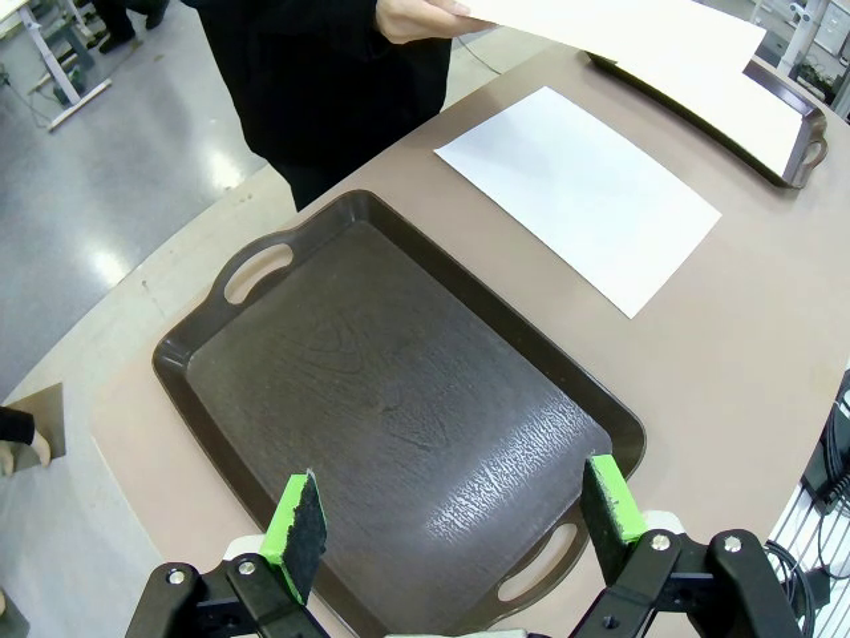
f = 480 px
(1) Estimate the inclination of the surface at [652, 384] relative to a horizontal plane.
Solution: Around 0 degrees.
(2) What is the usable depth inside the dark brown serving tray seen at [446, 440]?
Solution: Around 0.5 inches.
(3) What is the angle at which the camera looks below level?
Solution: Around 64 degrees.
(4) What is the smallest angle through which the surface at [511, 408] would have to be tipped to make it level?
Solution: Around 1 degree.
